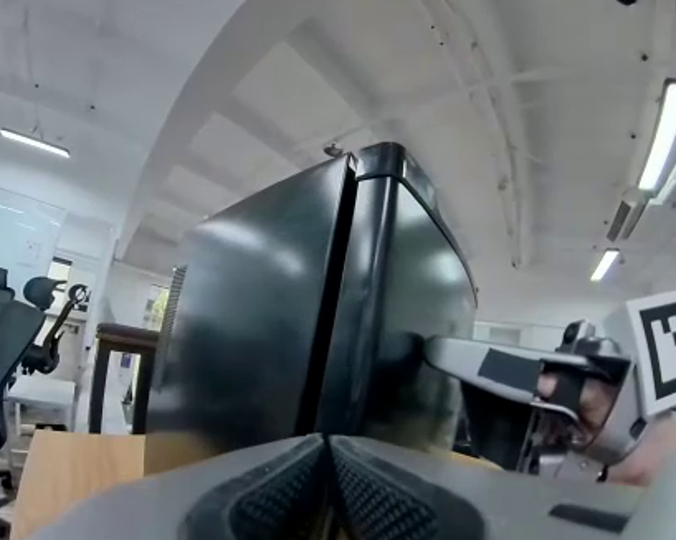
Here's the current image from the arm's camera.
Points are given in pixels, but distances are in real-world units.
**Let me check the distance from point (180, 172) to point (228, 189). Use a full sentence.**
Taking depth into account, point (180, 172) and point (228, 189) are 94 centimetres apart.

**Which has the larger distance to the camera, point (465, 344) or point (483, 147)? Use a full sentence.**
Between point (465, 344) and point (483, 147), the object deeper in the scene is point (483, 147).

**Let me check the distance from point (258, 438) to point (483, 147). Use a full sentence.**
The real-world distance between point (258, 438) and point (483, 147) is approximately 350 centimetres.

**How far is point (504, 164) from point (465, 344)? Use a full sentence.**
From point (504, 164) to point (465, 344) it is 342 centimetres.

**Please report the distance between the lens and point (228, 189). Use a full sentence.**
Along the camera's viewing axis, point (228, 189) is 452 centimetres out.

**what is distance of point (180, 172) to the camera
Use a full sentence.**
From the lens, point (180, 172) is about 407 centimetres away.

